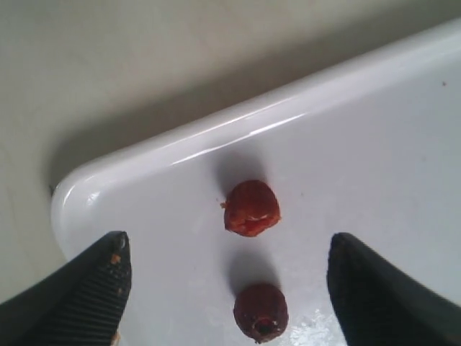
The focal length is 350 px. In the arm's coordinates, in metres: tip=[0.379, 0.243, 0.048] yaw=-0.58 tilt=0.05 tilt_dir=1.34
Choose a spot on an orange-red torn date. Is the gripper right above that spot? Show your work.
Orange-red torn date: at (251, 207)
Where the gripper would land: (228, 190)
Offset right in the image ~ 0.010 m
Offset up in the image ~ -0.003 m
Image right, in the arm's axes = (cos(yaw), sin(yaw)) = (cos(-0.58), sin(-0.58)) = (0.836, -0.548)
Image up, in the arm's axes = (-sin(yaw), cos(yaw)) = (0.548, 0.836)
Move = offset right * image right + offset up * image up = 0.010 * (0.836, -0.548) + (-0.003) * (0.548, 0.836) = (0.007, -0.008) m
Target = tip + move = (0.379, 0.243) + (0.007, -0.008) = (0.386, 0.235) m
Length of the move = sqrt(0.007**2 + (-0.008)**2) = 0.011 m
Lined up (within 0.02 m)? 0.011 < 0.02, so yes
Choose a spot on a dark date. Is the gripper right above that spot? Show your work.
Dark date: at (261, 312)
Where the gripper would land: (228, 190)
Offset right in the image ~ 0.018 m
Offset up in the image ~ -0.061 m
Image right, in the arm's axes = (cos(yaw), sin(yaw)) = (cos(-0.58), sin(-0.58)) = (0.836, -0.548)
Image up, in the arm's axes = (-sin(yaw), cos(yaw)) = (0.548, 0.836)
Move = offset right * image right + offset up * image up = 0.018 * (0.836, -0.548) + (-0.061) * (0.548, 0.836) = (-0.018, -0.061) m
Target = tip + move = (0.379, 0.243) + (-0.018, -0.061) = (0.361, 0.182) m
Length of the move = sqrt((-0.018)**2 + (-0.061)**2) = 0.064 m
Lined up (within 0.02 m)? 0.064 >= 0.02, so no
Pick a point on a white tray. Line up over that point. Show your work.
White tray: at (374, 116)
Where the gripper would land: (228, 190)
Offset right in the image ~ 0.069 m
Offset up in the image ~ 0.036 m
Image right, in the arm's axes = (cos(yaw), sin(yaw)) = (cos(-0.58), sin(-0.58)) = (0.836, -0.548)
Image up, in the arm's axes = (-sin(yaw), cos(yaw)) = (0.548, 0.836)
Move = offset right * image right + offset up * image up = 0.069 * (0.836, -0.548) + 0.036 * (0.548, 0.836) = (0.077, -0.008) m
Target = tip + move = (0.379, 0.243) + (0.077, -0.008) = (0.456, 0.235) m
Length of the move = sqrt(0.077**2 + (-0.008)**2) = 0.077 m
Already lined up (within 0.02 m)? 0.077 >= 0.02, so no
